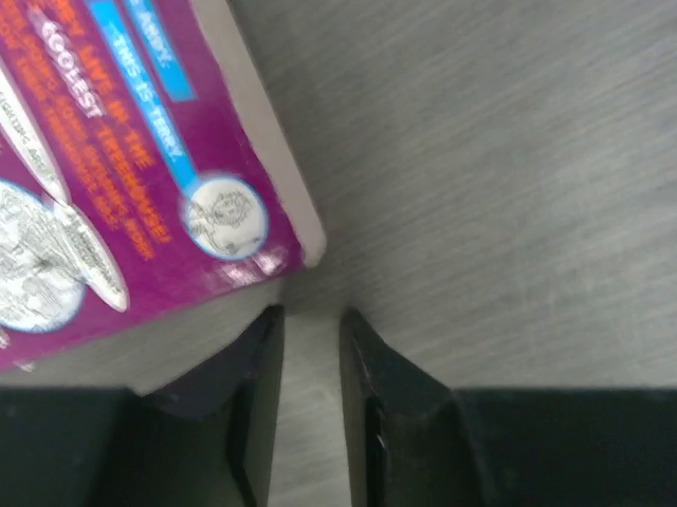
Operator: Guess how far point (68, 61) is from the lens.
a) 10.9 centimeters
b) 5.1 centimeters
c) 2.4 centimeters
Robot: a
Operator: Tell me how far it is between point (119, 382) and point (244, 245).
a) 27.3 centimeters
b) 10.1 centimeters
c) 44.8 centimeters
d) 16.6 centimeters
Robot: b
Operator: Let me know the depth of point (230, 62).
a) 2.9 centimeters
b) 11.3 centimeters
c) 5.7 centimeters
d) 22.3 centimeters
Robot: b
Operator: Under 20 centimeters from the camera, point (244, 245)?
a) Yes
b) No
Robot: a
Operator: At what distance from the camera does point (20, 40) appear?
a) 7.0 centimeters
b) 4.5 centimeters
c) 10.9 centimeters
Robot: c
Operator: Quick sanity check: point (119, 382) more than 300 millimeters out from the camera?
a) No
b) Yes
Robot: a
